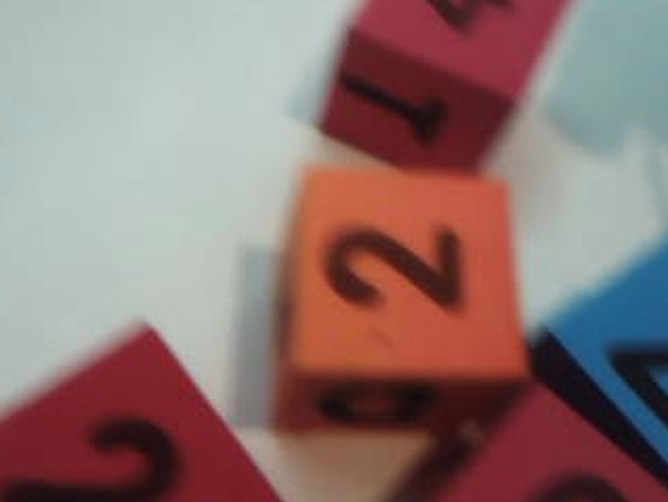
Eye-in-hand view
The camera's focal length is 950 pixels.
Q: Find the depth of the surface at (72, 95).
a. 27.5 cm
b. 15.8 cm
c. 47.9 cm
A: a
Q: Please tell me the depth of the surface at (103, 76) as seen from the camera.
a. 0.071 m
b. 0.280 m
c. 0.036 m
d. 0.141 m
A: b
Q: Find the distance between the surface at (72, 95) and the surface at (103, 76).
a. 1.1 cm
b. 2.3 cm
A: a
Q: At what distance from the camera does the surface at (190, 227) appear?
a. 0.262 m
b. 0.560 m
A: a
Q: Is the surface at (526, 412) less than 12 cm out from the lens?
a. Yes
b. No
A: b
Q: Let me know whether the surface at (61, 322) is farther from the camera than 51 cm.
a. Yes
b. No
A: b
